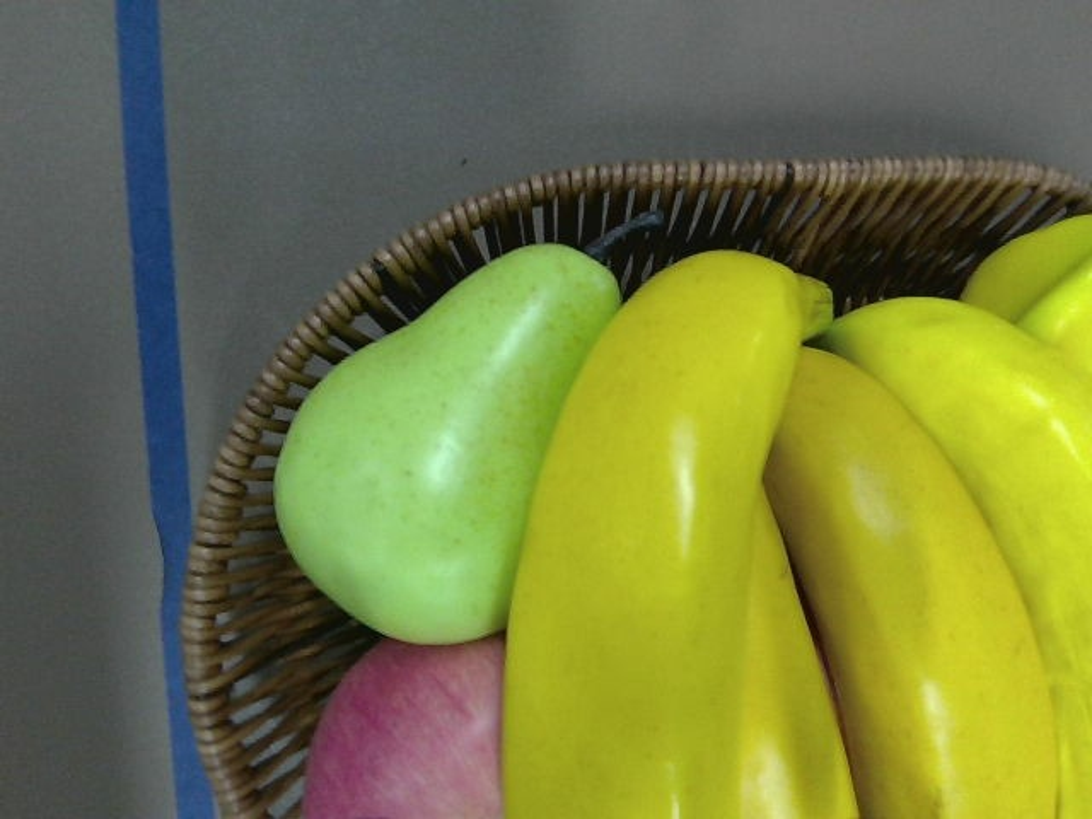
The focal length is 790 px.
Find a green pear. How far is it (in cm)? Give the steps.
Location: (415, 447)
Endpoints: (364, 621), (490, 262)
Size in pixels = sqrt((490 - 364)^2 + (621 - 262)^2) = 380 px
Physical size: about 7.9 cm
Depth = focal length * physical size / size in pixels = 790 * 7.9 / 380 = 16.4 cm
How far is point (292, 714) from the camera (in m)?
0.20
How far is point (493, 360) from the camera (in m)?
0.16
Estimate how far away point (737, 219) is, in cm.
20.5
